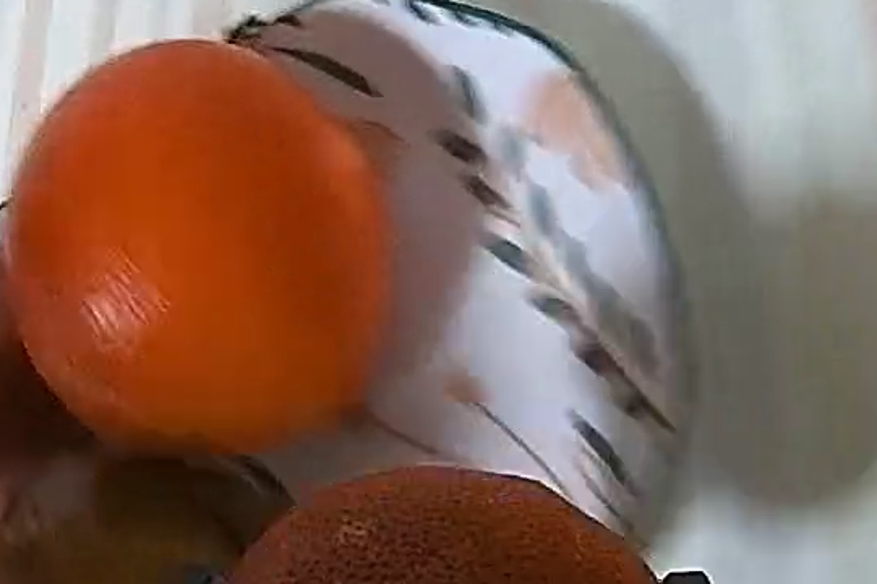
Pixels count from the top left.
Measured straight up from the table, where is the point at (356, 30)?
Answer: 2.5 cm
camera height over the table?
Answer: 19.2 cm
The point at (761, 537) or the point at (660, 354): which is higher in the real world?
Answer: The point at (660, 354)
